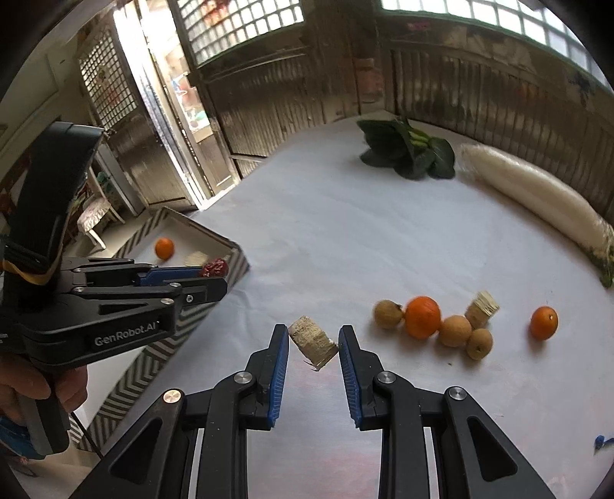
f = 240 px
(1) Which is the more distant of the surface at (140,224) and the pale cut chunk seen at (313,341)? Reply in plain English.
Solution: The surface at (140,224) is further away.
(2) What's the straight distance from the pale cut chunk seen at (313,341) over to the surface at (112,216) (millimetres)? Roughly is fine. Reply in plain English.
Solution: Best guess: 3298 millimeters.
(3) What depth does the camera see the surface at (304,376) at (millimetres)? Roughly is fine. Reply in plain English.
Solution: Somewhere near 180 millimeters.
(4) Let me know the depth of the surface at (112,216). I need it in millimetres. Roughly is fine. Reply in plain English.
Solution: 2162 millimeters or so.
